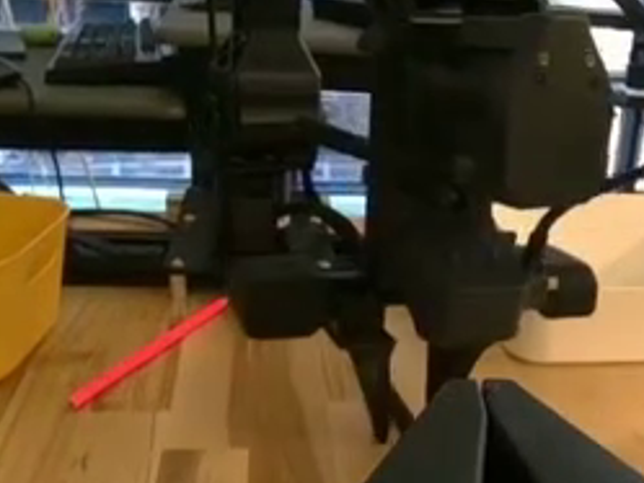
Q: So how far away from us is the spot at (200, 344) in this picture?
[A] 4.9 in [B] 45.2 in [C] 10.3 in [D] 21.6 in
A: [D]
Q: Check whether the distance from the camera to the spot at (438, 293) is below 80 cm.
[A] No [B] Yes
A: [B]
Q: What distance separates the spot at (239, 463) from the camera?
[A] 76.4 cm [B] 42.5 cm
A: [B]
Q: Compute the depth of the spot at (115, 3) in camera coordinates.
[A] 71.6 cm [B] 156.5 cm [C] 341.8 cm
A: [C]
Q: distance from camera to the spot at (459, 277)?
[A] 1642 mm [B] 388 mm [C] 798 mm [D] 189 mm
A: [B]
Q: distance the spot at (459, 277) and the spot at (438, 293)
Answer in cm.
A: 1.2 cm
